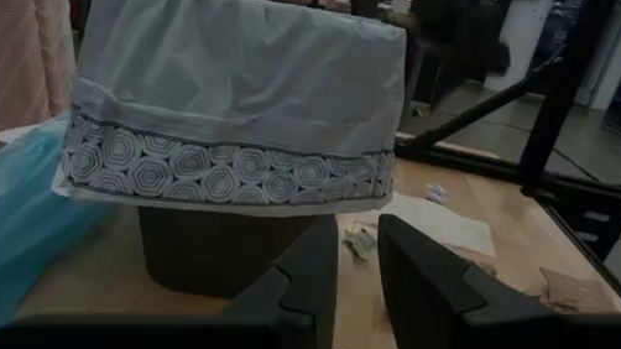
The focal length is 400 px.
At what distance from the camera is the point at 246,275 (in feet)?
1.12

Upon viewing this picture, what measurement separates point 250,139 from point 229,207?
0.04 metres

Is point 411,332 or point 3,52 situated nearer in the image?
point 411,332

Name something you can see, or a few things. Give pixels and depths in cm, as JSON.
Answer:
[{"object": "grey liner", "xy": [235, 74], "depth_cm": 23.3}]

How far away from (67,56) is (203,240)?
1359mm

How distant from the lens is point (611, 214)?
761 mm

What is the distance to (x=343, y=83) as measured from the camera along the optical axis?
24.5 cm

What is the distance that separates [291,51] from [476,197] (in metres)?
0.53

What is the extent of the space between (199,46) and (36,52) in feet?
4.21

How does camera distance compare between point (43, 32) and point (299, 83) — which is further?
point (43, 32)

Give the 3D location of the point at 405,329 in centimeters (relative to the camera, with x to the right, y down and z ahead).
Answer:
(2.0, 3.2, 8.3)

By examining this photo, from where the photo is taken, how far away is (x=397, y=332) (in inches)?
3.47

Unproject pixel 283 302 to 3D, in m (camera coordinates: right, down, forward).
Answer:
(-0.004, 0.019, 0.062)

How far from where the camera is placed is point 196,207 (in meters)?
0.24

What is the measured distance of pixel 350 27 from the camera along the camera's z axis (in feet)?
0.79

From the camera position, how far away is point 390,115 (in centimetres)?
25.8

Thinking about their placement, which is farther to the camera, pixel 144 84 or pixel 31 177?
pixel 31 177

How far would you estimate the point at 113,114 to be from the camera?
221 mm
